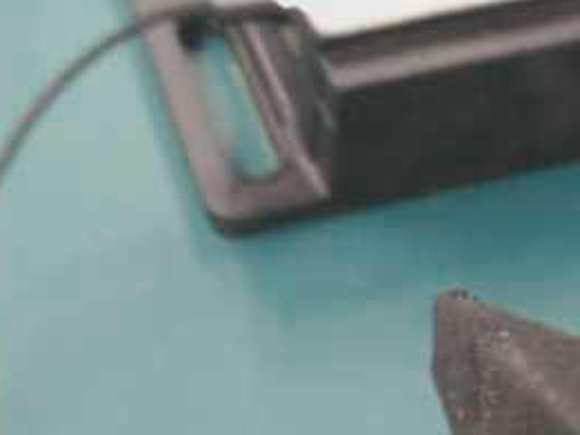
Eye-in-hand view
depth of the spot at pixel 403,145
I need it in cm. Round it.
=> 40
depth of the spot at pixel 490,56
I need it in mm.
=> 386
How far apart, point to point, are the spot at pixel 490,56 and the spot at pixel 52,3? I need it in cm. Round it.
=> 17
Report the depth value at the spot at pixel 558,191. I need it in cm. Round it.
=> 42
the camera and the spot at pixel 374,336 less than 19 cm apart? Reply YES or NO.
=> NO
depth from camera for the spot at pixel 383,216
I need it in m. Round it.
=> 0.41
